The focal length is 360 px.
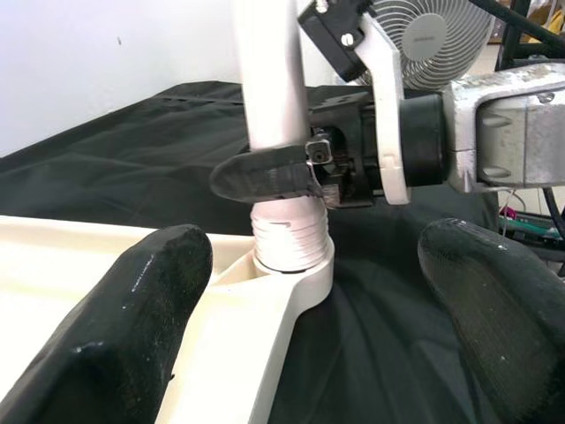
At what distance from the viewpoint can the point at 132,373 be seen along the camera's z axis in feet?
0.198

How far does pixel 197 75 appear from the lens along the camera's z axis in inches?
33.08

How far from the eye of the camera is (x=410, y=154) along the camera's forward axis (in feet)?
0.561

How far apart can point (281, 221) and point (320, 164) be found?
51 millimetres

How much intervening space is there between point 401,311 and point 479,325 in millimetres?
185

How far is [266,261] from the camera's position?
23.8 centimetres

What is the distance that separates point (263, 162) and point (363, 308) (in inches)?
5.24

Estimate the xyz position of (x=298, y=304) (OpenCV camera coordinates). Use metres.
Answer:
(0.010, 0.063, 0.240)

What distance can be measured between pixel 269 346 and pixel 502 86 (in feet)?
0.564

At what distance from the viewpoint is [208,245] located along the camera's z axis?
0.333 ft

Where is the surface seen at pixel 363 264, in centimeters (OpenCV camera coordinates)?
(6.4, 4.4, 29.2)

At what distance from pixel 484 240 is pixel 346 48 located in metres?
0.126

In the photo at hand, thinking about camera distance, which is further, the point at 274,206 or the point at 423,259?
the point at 274,206

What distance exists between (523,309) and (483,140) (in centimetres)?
11.4

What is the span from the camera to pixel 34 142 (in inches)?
19.88

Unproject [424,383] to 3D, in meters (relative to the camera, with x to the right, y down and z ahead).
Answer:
(0.081, 0.100, 0.206)

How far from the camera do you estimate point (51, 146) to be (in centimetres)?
52.8

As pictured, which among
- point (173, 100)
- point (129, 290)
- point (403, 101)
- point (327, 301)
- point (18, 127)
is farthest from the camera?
point (173, 100)

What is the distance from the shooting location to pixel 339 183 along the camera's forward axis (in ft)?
0.630

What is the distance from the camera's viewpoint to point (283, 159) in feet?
0.610

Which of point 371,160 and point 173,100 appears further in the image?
point 173,100

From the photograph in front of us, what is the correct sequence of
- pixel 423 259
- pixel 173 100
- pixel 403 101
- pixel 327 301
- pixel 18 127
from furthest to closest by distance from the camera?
1. pixel 173 100
2. pixel 18 127
3. pixel 327 301
4. pixel 403 101
5. pixel 423 259

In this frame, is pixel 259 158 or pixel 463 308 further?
pixel 259 158
